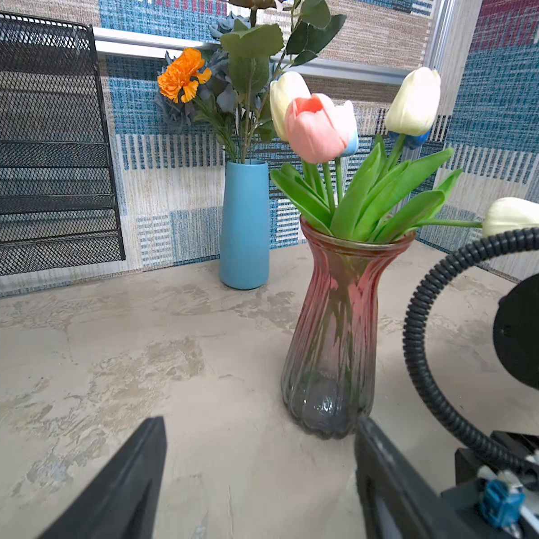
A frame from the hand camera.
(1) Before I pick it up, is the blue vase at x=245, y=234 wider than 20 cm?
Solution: No.
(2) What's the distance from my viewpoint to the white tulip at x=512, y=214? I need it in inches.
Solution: The white tulip at x=512, y=214 sits about 8.1 in away.
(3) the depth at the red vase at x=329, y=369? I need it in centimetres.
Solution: 29.1 cm from the camera.
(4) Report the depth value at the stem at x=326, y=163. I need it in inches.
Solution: I'd say 8.5 in.
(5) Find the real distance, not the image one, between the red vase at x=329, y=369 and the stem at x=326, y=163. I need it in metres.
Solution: About 0.181 m, straight-line.
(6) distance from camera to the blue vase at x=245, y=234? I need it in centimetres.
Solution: Roughly 53.2 cm from the viewpoint.
